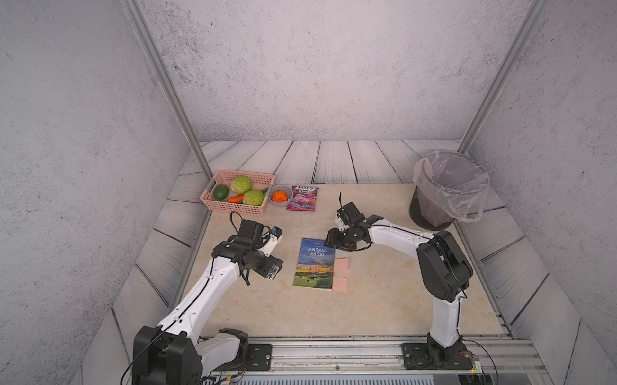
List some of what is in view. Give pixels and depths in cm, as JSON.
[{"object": "small bowl with orange food", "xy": [279, 195], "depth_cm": 110.2}, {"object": "purple snack packet", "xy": [302, 198], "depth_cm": 114.8}, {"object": "silver aluminium frame rail", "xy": [293, 356], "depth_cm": 75.9}, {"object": "dark green avocado", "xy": [220, 191], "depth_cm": 115.8}, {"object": "pink plastic basket", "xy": [259, 181], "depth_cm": 121.5}, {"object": "orange carrot", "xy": [235, 199], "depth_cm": 115.0}]
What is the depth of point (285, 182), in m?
1.263
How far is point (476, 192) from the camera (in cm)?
83.8
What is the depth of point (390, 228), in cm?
64.5
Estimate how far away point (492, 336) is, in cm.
81.0
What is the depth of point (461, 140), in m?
1.069
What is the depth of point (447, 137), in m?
1.064
